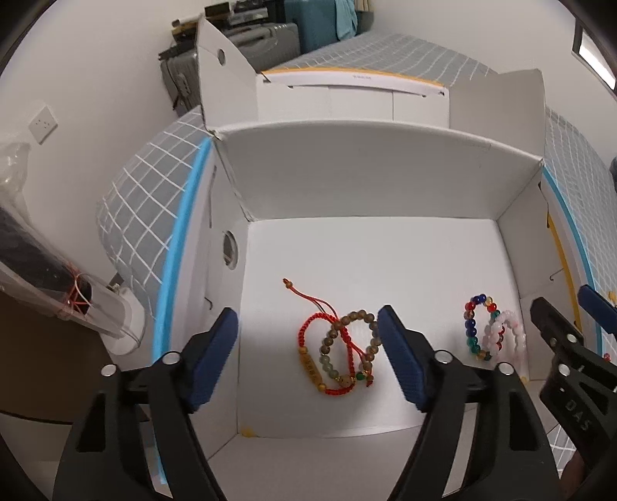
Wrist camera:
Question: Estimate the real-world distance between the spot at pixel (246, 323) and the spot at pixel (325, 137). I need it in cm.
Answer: Just about 17.3 centimetres.

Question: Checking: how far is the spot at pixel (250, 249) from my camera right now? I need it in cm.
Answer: About 24.1 centimetres.

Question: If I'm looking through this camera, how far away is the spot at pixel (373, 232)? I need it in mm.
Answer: 244 millimetres, roughly.

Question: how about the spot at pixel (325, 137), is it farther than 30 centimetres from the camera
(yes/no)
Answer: no

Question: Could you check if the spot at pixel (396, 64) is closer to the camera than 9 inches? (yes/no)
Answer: no

